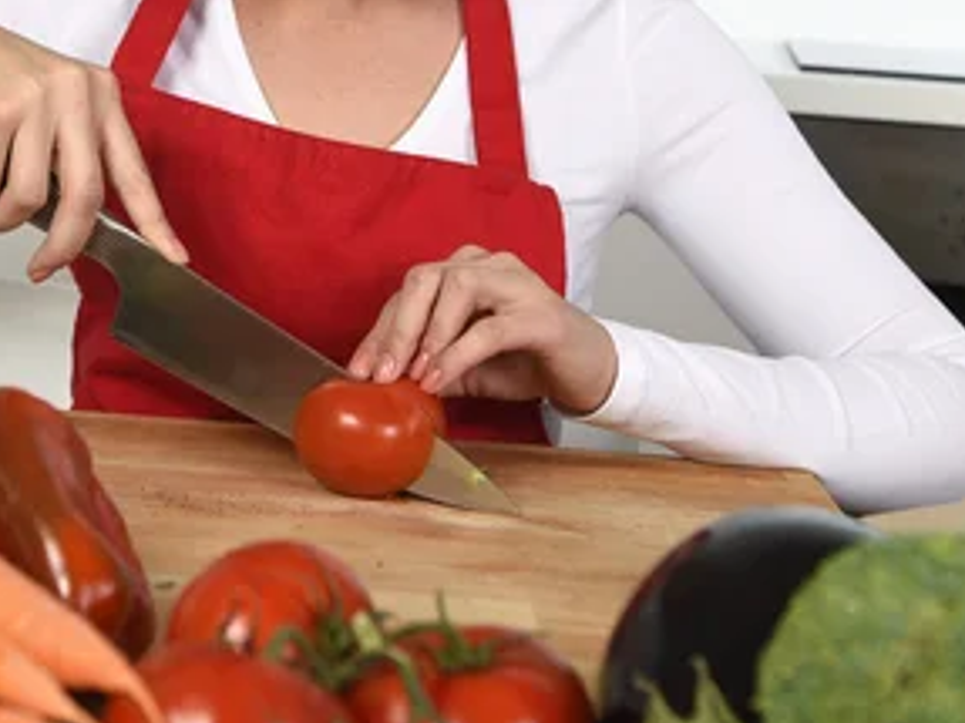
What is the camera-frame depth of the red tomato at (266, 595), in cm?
72.8
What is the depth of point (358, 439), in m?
1.08
